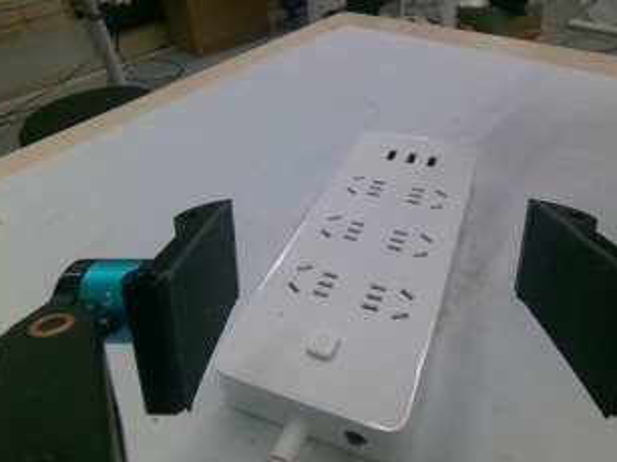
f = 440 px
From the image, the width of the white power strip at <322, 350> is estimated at 8.4 cm.
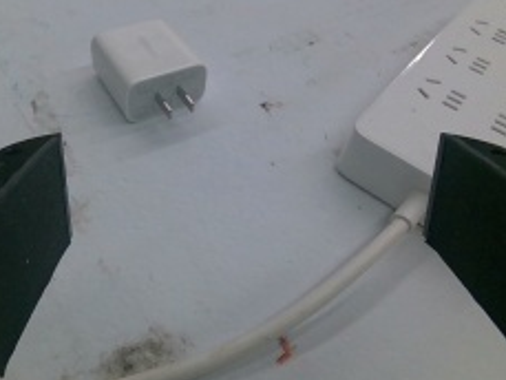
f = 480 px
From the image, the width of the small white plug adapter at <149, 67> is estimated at 5.3 cm.
